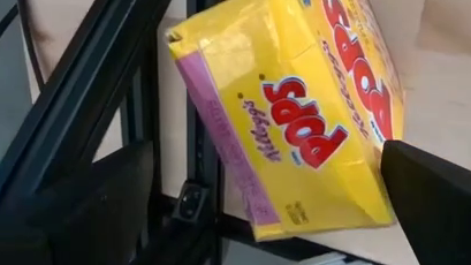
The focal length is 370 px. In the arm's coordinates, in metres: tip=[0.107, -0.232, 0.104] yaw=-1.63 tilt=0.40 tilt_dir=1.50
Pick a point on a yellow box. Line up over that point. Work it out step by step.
Yellow box: pixel (298, 100)
Spot straight below the gripper: (275, 155)
Error right in the picture ≈ 0.006 m
Error up in the picture ≈ 0.018 m
Picture right, in the arm's axes = (cos(yaw), sin(yaw)) = (cos(-1.63), sin(-1.63)) = (-0.059, -0.998)
Picture up, in the arm's axes = (-sin(yaw), cos(yaw)) = (0.998, -0.059)
Move = error right * picture right + error up * picture up = 0.006 * (-0.059, -0.998) + 0.018 * (0.998, -0.059) = (0.018, -0.007) m
Target = tip + move = (0.107, -0.232) + (0.018, -0.007) = (0.125, -0.239) m
Length of the move = sqrt(0.018^2 + (-0.007)^2) = 0.019 m
Lined up before moving (within 0.02 m)? 0.019 < 0.02, so yes
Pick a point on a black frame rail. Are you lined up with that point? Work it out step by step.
Black frame rail: pixel (116, 57)
Spot straight below the gripper: (275, 155)
Error right in the picture ≈ -0.067 m
Error up in the picture ≈ 0.021 m
Picture right, in the arm's axes = (cos(yaw), sin(yaw)) = (cos(-1.63), sin(-1.63)) = (-0.059, -0.998)
Picture up, in the arm's axes = (-sin(yaw), cos(yaw)) = (0.998, -0.059)
Move = error right * picture right + error up * picture up = -0.067 * (-0.059, -0.998) + 0.021 * (0.998, -0.059) = (0.025, 0.066) m
Target = tip + move = (0.107, -0.232) + (0.025, 0.066) = (0.132, -0.166) m
Length of the move = sqrt(0.025^2 + 0.066^2) = 0.071 m
Lined up (within 0.02 m)? 0.071 >= 0.02, so no
